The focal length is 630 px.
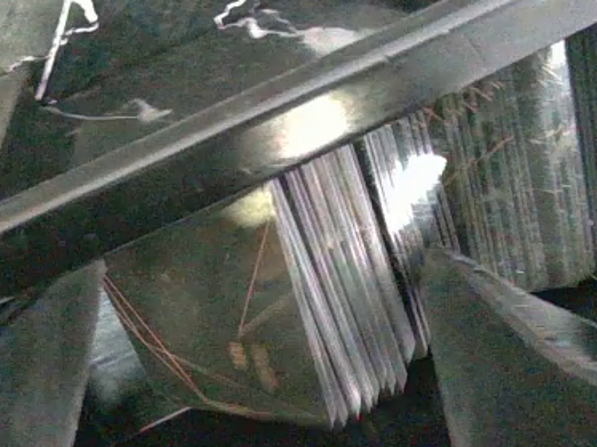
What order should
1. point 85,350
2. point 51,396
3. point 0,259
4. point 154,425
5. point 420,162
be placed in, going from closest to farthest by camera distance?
point 0,259 → point 51,396 → point 85,350 → point 420,162 → point 154,425

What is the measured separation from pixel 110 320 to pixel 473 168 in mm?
99

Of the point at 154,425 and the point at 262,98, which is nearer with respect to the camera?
the point at 262,98

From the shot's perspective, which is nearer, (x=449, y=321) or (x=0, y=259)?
(x=0, y=259)

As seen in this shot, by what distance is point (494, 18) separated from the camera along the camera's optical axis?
75mm

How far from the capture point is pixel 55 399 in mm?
109

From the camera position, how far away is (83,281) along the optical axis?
4.95 inches

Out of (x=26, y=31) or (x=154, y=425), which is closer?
(x=26, y=31)

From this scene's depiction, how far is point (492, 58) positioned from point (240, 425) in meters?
0.131

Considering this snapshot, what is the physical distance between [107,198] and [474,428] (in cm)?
7.2

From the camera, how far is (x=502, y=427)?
95mm

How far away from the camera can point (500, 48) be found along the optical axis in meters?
0.078

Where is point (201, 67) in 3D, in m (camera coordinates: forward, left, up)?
(0.119, 0.019, 0.030)

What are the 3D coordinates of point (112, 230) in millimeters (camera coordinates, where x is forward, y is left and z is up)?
(76, 23, -1)

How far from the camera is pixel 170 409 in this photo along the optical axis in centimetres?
17.4

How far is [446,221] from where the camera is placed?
164 millimetres

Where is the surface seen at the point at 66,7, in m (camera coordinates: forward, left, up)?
(0.129, 0.050, 0.046)

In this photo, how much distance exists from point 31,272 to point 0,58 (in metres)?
0.075

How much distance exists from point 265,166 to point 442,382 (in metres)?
0.069

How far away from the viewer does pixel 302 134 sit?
7.6 centimetres

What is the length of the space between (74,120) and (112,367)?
0.074 m

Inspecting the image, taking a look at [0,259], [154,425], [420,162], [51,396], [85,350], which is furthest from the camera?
[154,425]

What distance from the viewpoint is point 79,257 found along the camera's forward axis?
77 mm
